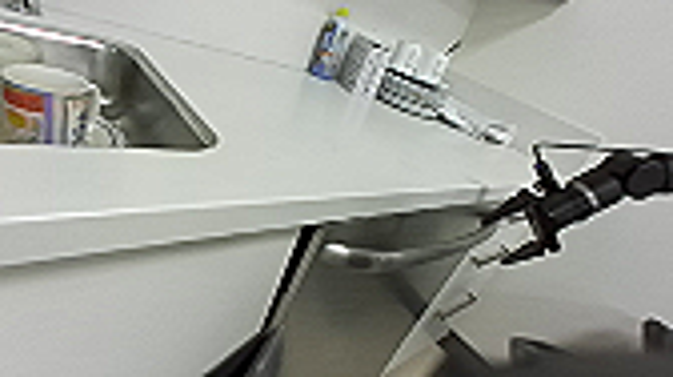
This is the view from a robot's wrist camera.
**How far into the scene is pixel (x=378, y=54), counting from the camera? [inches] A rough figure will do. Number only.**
41

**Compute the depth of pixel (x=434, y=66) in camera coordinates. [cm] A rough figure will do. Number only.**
116

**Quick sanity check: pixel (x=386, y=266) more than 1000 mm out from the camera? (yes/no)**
No.

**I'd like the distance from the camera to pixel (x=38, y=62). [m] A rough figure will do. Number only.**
0.60

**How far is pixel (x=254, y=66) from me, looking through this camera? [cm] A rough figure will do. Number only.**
92

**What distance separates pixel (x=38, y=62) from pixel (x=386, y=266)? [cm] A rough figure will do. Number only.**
65

